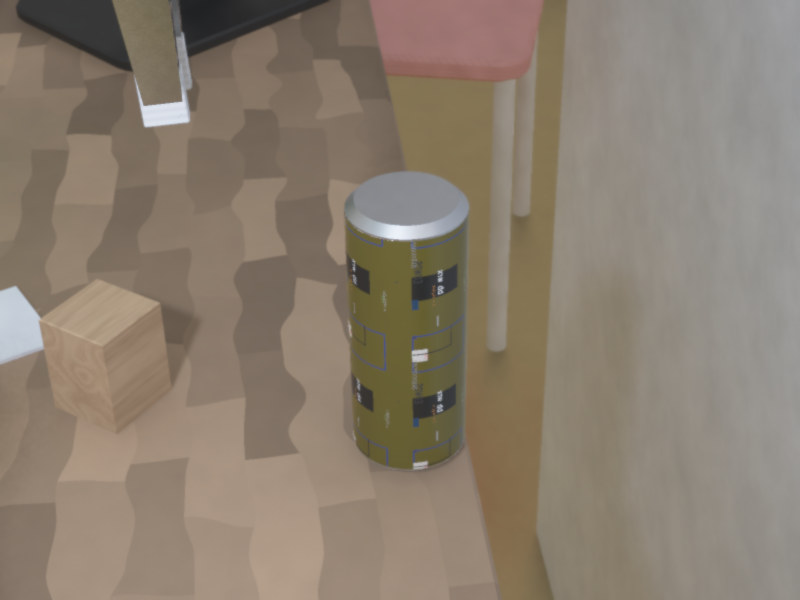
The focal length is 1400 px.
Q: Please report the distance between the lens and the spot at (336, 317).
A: The spot at (336, 317) sits about 0.754 m away.
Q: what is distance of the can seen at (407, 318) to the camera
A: The camera is 0.597 m from the can seen at (407, 318).
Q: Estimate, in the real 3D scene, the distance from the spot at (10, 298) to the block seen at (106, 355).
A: About 0.144 m.
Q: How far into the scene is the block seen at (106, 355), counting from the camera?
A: 0.650 m, roughly.
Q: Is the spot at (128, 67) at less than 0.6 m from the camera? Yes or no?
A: No.
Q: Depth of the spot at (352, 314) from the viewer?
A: I'd estimate 0.615 m.
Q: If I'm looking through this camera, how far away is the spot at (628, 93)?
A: It's about 1.134 m away.
